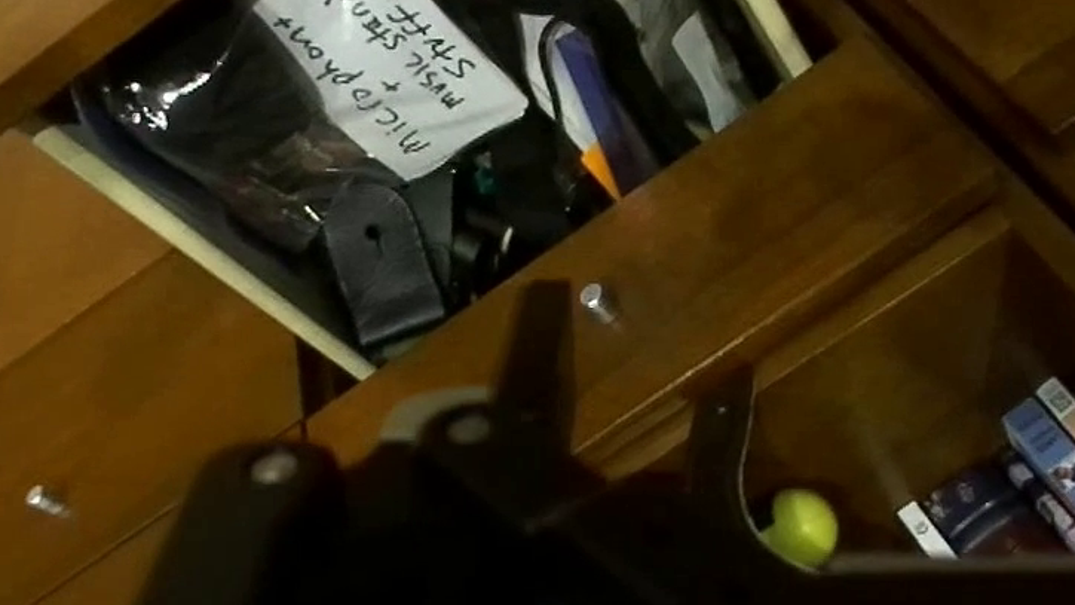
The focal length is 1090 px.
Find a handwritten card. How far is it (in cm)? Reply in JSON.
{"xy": [386, 49], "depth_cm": 49.6}
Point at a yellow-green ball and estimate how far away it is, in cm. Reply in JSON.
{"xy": [802, 529], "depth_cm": 51.3}
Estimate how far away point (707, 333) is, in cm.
47.3
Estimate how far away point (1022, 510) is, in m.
0.54
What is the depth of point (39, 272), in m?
0.90
